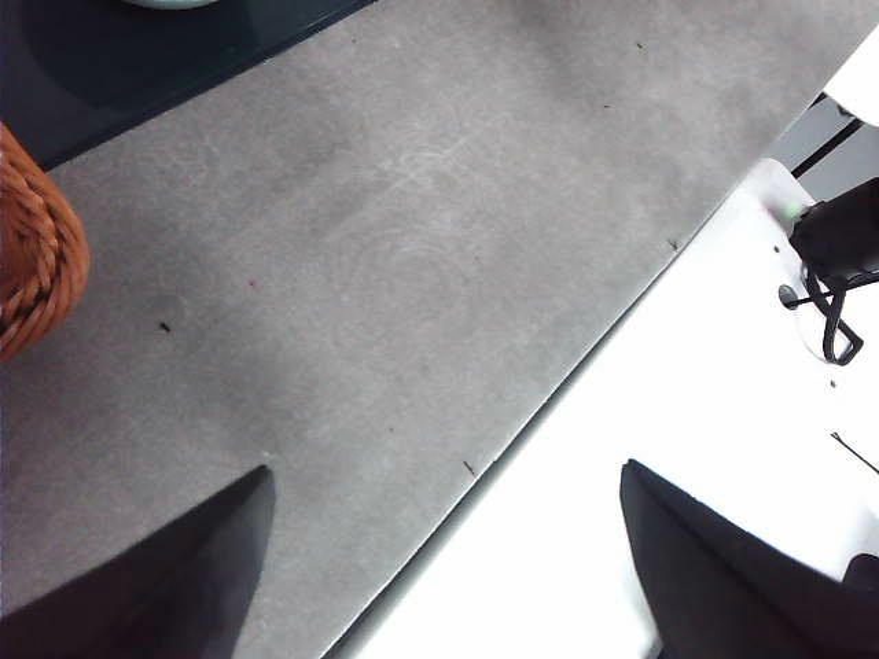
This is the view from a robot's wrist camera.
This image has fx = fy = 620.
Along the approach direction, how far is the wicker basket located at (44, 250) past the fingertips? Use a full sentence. The fingertips would come level with the wicker basket located at (44, 250) after a forward move of 9.8 cm.
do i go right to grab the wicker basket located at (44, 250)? No.
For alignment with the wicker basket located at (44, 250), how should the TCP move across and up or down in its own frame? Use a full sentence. The sideways and vertical offset from the gripper's axis to the wicker basket located at (44, 250) is 13.5 cm left and 2.3 cm up.
